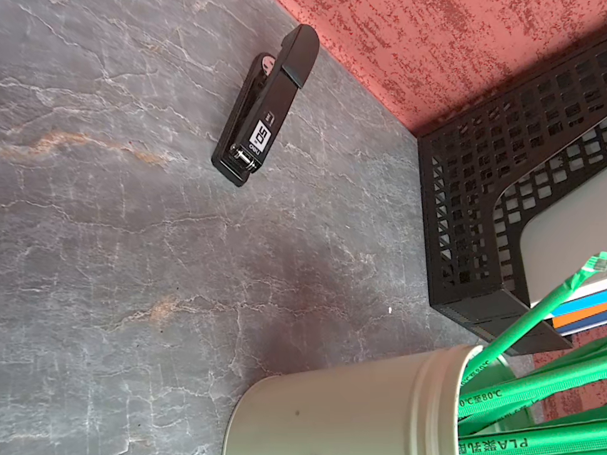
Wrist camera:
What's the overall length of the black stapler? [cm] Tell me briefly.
Along its longest axis, the black stapler measures 14.6 centimeters.
